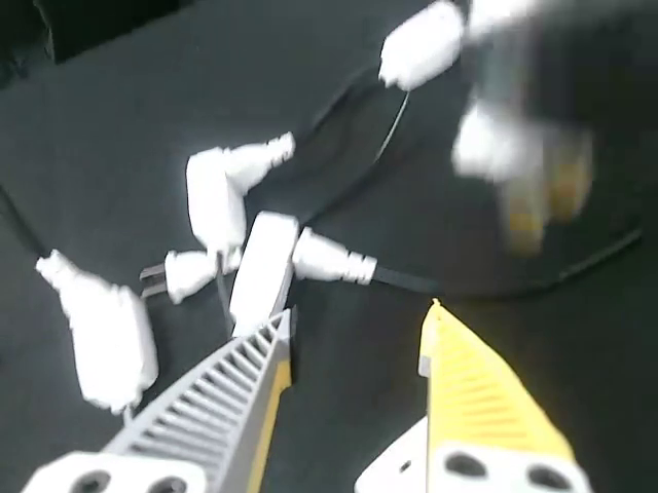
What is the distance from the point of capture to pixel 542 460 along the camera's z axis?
0.245 feet

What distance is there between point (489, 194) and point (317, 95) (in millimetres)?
137

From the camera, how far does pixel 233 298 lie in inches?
8.75

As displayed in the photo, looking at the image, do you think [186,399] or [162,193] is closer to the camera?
[186,399]

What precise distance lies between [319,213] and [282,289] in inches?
2.42

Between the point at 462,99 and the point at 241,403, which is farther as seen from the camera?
the point at 462,99

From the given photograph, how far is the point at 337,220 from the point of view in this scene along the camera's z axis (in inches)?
10.15

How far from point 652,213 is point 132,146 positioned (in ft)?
1.03

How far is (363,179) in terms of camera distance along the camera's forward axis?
26.8cm

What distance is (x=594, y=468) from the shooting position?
17.5cm

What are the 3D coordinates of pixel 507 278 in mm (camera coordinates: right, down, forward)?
(85, 15, 220)

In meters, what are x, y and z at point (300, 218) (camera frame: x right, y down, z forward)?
(-0.015, -0.017, 0.264)

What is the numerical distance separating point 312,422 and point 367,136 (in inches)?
6.62

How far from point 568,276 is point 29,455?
27.1cm

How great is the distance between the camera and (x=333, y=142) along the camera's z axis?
0.943ft

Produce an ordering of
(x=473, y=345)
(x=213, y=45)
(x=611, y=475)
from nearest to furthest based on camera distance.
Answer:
(x=473, y=345)
(x=611, y=475)
(x=213, y=45)

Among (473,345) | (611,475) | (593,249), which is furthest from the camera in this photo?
(593,249)

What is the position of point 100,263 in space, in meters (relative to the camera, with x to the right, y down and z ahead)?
(-0.136, 0.010, 0.278)

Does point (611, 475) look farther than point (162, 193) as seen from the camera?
No

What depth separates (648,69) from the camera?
260 millimetres

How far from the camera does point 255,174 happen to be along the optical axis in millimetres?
275

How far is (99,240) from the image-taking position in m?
0.29

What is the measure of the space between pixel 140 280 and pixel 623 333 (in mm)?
242
